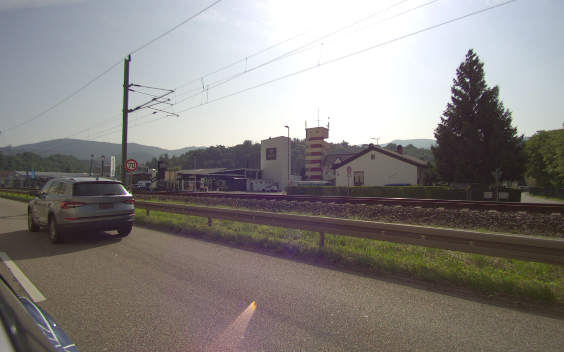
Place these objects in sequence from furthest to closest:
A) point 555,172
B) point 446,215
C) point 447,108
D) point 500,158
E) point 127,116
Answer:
point 555,172
point 447,108
point 500,158
point 127,116
point 446,215

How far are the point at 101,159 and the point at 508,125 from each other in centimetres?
8364

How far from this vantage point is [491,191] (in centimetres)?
2337

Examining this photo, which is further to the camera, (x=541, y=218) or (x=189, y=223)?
(x=189, y=223)

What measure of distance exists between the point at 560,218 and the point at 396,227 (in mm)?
3539

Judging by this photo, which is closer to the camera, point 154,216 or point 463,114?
point 154,216

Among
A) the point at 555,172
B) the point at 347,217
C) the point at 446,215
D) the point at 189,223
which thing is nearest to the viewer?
the point at 446,215

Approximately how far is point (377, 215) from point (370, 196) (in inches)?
678

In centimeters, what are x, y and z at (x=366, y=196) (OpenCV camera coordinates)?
(784, 182, 2589)

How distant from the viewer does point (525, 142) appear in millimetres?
25389

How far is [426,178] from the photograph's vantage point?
32.7m

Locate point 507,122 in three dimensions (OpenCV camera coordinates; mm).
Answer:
(19320, -4299, 24628)

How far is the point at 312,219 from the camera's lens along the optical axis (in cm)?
902

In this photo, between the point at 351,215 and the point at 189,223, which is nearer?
the point at 351,215

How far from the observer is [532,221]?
6901mm

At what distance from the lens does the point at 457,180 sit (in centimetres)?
2457

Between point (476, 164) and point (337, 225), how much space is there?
22369 millimetres

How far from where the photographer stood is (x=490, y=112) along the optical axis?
82.9 ft

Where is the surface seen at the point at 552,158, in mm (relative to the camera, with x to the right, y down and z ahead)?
(41548, -2435, 44237)

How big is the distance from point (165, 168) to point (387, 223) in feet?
166

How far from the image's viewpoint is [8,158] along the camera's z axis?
60418 millimetres

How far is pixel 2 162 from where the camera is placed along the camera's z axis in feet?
193

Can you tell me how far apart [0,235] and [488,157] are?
31511 mm
